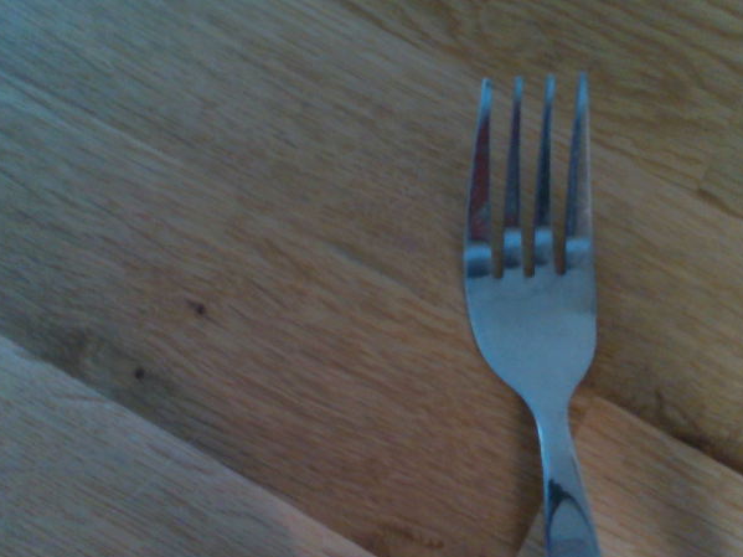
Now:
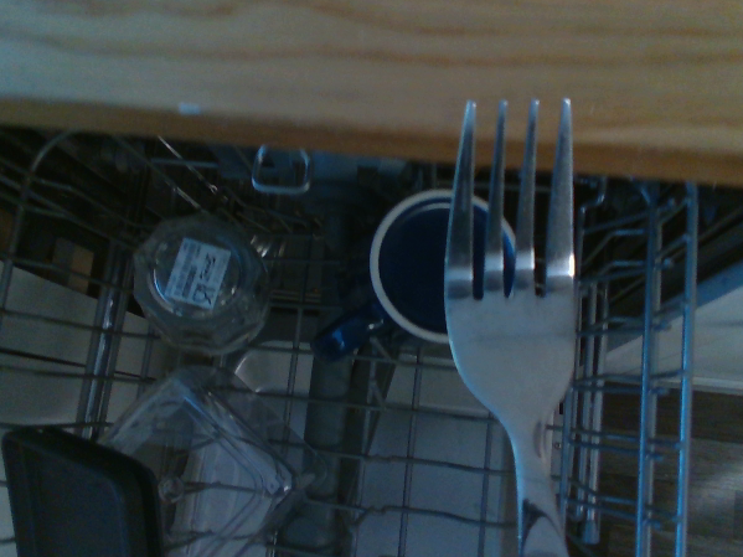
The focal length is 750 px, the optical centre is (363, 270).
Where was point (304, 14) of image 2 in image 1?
out of view
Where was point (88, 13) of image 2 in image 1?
out of view
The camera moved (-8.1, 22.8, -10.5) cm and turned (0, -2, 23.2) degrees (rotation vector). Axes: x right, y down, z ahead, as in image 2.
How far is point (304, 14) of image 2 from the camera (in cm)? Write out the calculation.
Same point in image 1: out of view, so can't triangulate
Depth by eye ≈ 25.8 cm
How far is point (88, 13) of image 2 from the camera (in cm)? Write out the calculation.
Same point in image 1: out of view, so can't triangulate
Depth by eye ≈ 26.9 cm
